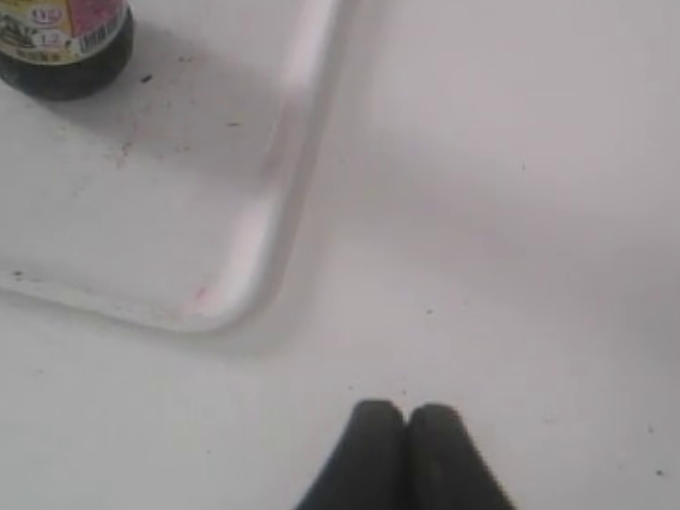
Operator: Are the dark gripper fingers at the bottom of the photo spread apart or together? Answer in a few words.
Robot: Together, almost fully closed
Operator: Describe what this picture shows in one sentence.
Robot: A dark bottle with a colourful label, partly out of view, sits in a speckled white tray on a white surface, with two dark gripper fingers at the bottom edge.
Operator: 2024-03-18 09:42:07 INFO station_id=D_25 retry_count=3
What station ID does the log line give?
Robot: The station ID is D_25.
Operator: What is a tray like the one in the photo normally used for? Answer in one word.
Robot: Carrying
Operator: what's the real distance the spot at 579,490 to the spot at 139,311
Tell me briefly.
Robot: ~21.1 centimeters
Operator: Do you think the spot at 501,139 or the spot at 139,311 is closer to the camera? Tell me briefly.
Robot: That's the spot at 139,311.
